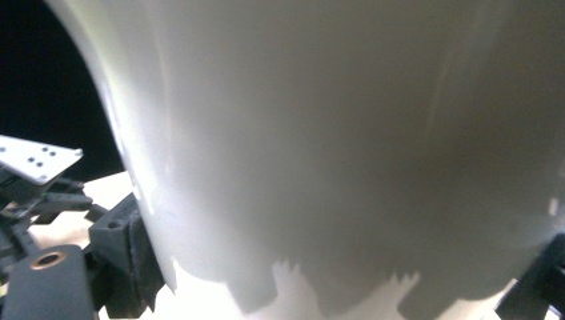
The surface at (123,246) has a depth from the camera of 2.6 inches.
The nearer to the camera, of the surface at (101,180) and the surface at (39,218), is the surface at (39,218).
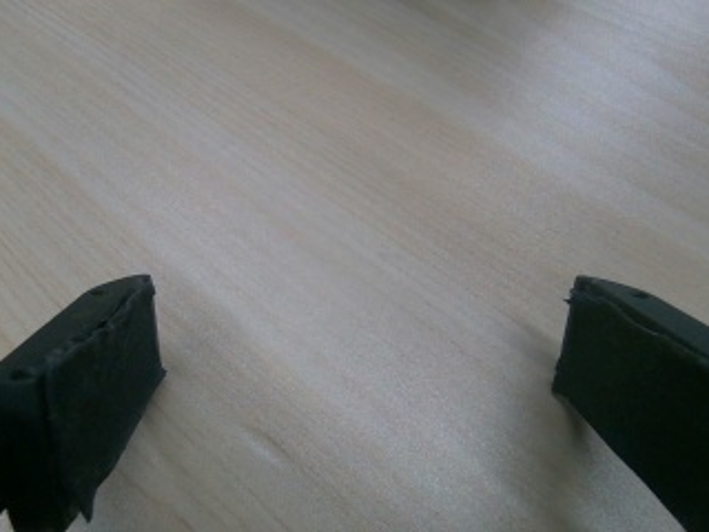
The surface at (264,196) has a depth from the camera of 4.8 inches.
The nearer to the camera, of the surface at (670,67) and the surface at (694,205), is the surface at (694,205).
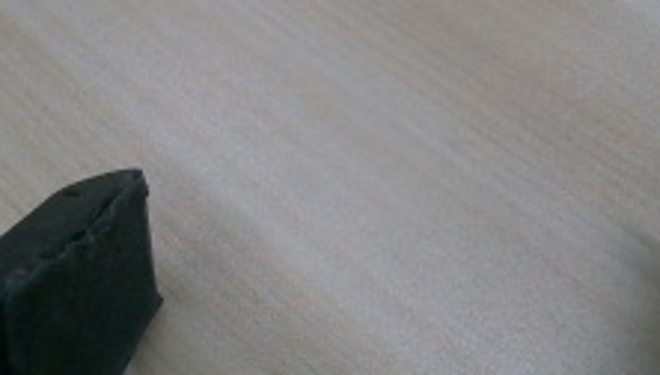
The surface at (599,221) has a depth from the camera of 4.2 inches.
